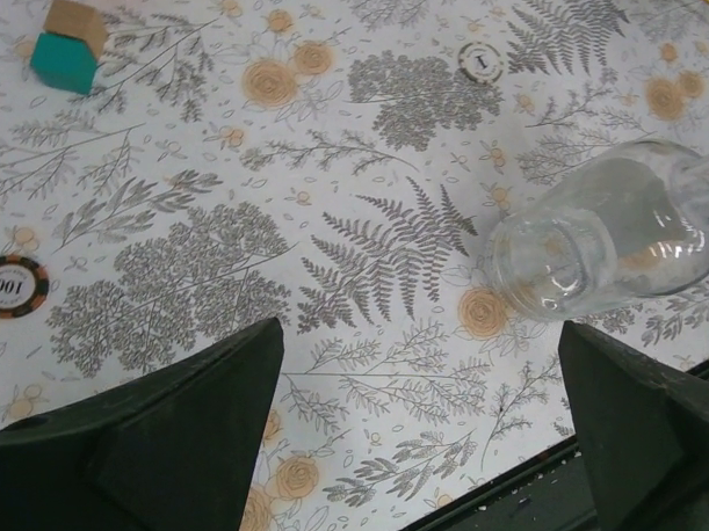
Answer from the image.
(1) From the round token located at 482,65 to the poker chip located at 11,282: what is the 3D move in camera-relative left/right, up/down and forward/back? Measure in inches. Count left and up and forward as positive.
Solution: (11.8, -7.2, -5.0)
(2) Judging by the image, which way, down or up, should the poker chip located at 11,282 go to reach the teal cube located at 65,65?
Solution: up
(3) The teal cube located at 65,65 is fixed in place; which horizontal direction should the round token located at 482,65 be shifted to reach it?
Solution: left
